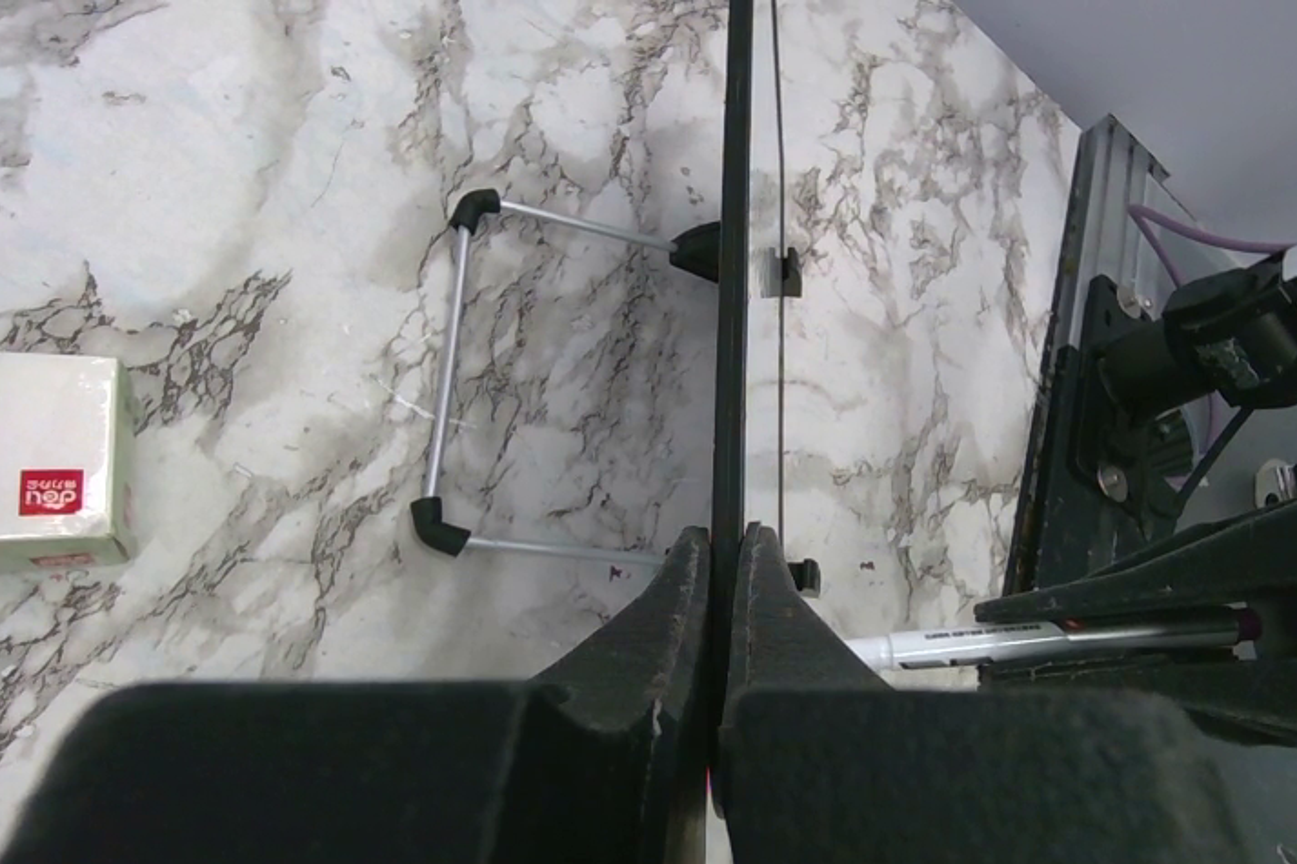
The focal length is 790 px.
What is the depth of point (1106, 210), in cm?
67.5
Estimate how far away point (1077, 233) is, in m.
0.64
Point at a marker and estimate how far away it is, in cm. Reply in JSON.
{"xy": [1196, 628], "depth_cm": 19.1}
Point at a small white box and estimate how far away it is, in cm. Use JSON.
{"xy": [60, 408], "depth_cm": 21.7}
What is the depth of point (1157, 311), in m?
0.66
